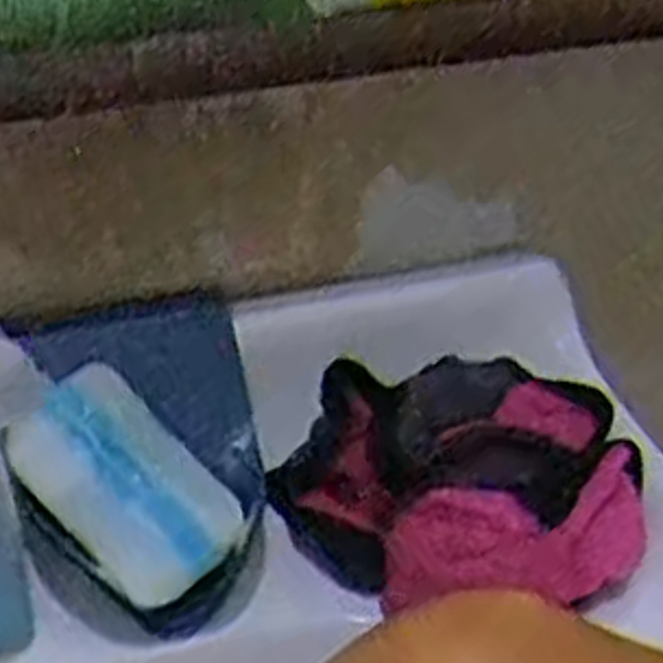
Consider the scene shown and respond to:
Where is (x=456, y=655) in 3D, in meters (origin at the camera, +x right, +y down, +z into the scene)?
(0.033, 0.085, 0.351)

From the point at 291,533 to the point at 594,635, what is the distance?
0.555ft

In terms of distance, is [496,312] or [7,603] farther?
[496,312]

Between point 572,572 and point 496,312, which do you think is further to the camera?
point 496,312

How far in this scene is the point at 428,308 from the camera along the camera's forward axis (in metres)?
0.565

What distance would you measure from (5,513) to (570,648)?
0.640ft

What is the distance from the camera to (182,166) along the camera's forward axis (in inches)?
19.40

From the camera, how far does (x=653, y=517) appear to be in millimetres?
479

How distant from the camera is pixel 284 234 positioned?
20.82 inches

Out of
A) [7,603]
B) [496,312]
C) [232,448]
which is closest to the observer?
[7,603]

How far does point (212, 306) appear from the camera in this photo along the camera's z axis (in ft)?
1.718

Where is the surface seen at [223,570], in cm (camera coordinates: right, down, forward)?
(-3.7, 8.3, 46.1)

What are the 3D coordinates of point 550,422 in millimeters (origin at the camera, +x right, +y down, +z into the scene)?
(77, 32, 472)

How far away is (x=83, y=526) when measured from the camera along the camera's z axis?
455mm

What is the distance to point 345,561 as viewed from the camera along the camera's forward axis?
48.2cm

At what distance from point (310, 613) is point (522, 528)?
3.15 inches

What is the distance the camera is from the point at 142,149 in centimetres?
48.1

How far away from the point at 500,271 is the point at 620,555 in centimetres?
13.0

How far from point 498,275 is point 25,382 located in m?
0.198

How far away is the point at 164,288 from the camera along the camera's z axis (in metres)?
0.518

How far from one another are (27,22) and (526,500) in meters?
0.229

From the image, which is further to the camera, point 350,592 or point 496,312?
point 496,312

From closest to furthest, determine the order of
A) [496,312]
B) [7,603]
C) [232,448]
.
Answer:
[7,603] → [232,448] → [496,312]
